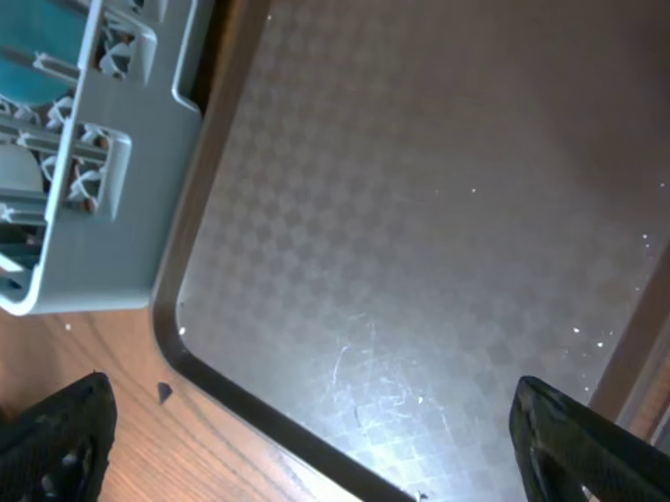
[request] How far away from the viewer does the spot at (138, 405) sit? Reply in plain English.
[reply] In this image, the depth of the spot at (138, 405) is roughly 37.1 cm.
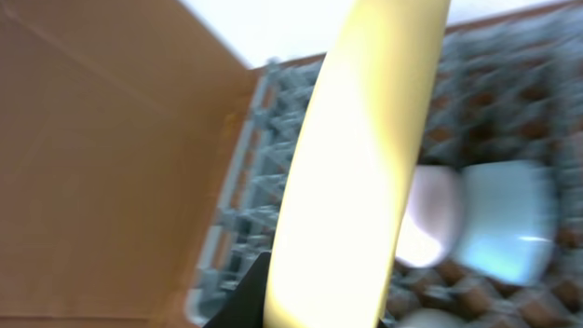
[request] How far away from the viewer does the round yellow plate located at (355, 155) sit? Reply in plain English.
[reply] In this image, the depth of the round yellow plate located at (355, 155) is roughly 6.0 cm.
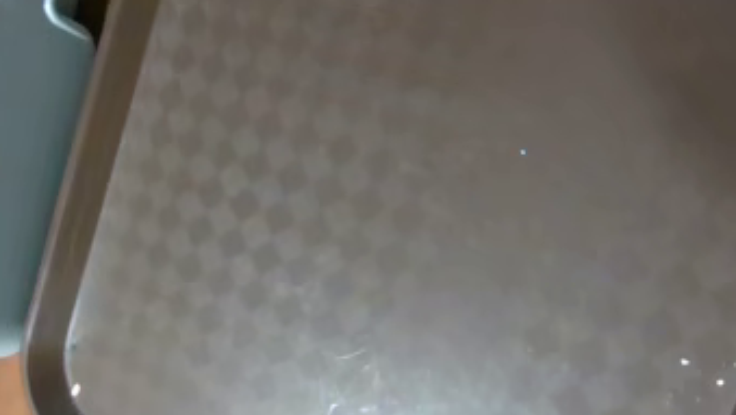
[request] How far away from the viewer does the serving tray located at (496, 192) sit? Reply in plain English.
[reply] In this image, the depth of the serving tray located at (496, 192) is roughly 26.6 cm.
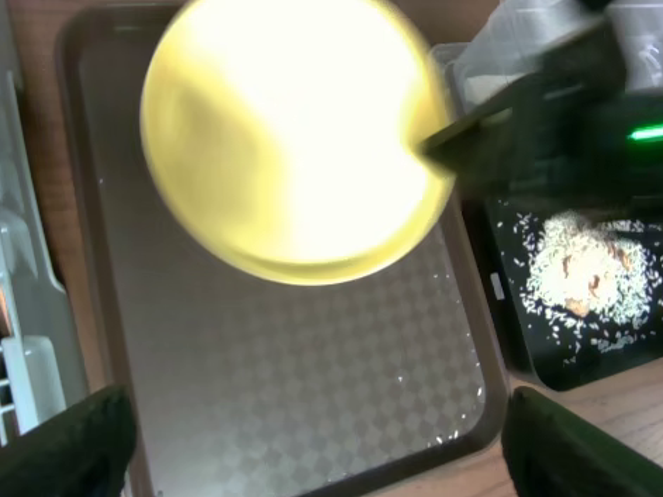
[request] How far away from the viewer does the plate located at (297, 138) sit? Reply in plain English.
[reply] In this image, the depth of the plate located at (297, 138) is roughly 29.1 cm.
